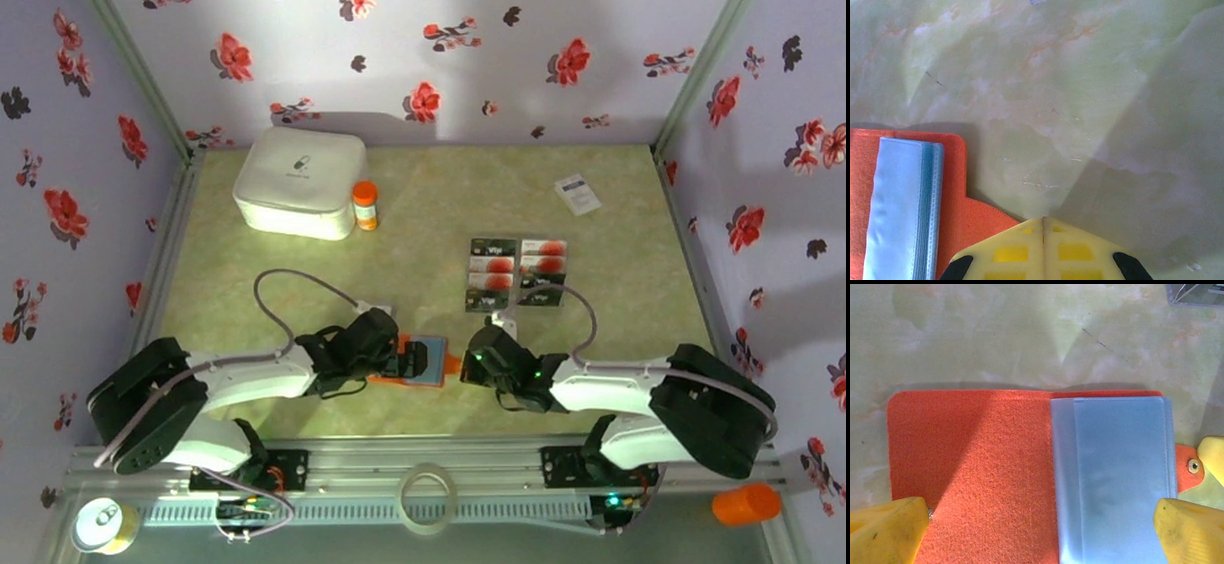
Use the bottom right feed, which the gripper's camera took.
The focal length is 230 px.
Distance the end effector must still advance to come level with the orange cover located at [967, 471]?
10 millimetres.
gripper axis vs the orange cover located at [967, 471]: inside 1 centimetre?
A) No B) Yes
A
